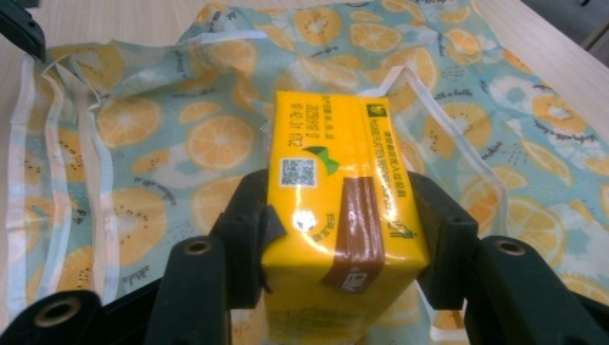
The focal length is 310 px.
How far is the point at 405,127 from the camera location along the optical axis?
8.55 inches

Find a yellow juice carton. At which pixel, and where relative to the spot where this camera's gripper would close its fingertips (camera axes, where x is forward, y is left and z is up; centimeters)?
(333, 209), offset (-3.1, 0.1, -0.3)

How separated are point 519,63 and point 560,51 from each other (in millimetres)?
71

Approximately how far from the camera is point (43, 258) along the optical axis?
0.167 meters

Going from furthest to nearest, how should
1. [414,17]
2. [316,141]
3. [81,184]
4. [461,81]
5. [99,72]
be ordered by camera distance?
[414,17] → [461,81] → [99,72] → [81,184] → [316,141]

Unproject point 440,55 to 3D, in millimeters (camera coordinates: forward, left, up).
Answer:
(261, -114, 98)

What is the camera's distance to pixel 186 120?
0.235 metres

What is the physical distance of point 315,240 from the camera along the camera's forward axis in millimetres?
75

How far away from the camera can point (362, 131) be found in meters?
0.100

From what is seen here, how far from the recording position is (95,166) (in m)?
0.206

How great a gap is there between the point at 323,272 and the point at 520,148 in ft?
0.685

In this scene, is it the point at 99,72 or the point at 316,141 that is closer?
the point at 316,141

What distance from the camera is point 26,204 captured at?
0.180m

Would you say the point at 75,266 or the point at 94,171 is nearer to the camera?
the point at 75,266

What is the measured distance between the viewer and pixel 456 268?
0.071 metres

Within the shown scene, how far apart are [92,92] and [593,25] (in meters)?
1.989

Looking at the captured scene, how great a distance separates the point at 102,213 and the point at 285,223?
15.6cm

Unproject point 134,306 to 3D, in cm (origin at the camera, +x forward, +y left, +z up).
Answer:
(6.3, 3.5, -2.7)
